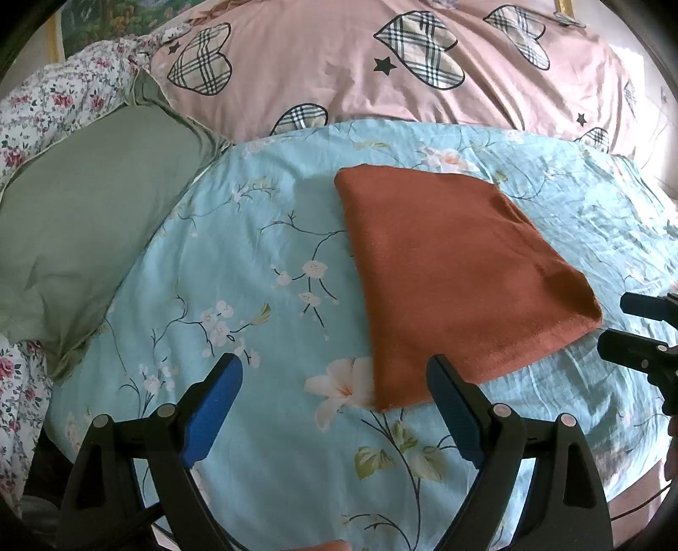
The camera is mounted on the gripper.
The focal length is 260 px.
measured distance point 159,187 to point 467,79 (centimetres)	65.8
measured distance point 441,163 to point 226,107 (centimetres)	48.7
measured distance point 215,380 to point 185,409 (centimetres)	2.1
closer to viewer point 226,107 vs point 215,380	point 215,380
lens-to-point 361,407 distance (centimetres)	18.4
front-most of point 185,409, point 467,79	point 185,409
distance from camera to point 441,163 (centimetres)	39.7
